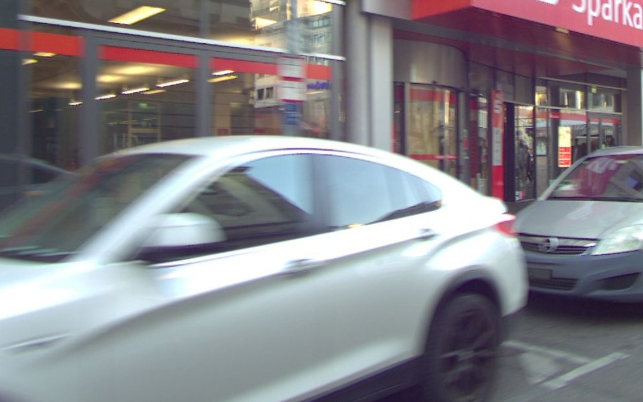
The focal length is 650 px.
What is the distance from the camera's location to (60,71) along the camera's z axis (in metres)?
17.1

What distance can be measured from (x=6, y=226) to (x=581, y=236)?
4.69m

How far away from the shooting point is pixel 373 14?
32.8ft

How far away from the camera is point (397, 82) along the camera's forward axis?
12.4 m

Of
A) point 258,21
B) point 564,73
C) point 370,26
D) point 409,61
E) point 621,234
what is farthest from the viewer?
point 564,73

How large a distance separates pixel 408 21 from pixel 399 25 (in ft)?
1.40

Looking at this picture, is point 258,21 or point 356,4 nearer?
point 356,4

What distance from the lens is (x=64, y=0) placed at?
924cm

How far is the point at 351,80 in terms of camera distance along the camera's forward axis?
9891 mm

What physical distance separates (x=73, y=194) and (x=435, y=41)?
10172mm

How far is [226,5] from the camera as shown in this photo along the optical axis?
954cm

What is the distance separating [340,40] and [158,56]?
9.23ft

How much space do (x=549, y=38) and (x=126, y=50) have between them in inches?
326

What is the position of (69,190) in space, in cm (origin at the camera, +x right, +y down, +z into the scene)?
(-131, -6, 348)

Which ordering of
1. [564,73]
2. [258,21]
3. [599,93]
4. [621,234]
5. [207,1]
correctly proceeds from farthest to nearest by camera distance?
[599,93] > [564,73] > [258,21] > [207,1] > [621,234]

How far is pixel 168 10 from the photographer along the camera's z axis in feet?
32.7

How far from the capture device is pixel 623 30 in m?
12.3

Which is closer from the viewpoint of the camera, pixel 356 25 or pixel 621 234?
pixel 621 234

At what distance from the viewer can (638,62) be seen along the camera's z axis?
15809 mm

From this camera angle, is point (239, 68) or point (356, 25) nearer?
point (239, 68)

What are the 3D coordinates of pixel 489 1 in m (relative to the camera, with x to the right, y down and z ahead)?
(2.57, -2.93, 9.58)

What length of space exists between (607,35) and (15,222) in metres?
11.5

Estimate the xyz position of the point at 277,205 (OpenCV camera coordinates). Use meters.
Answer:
(-0.23, 0.02, 3.48)
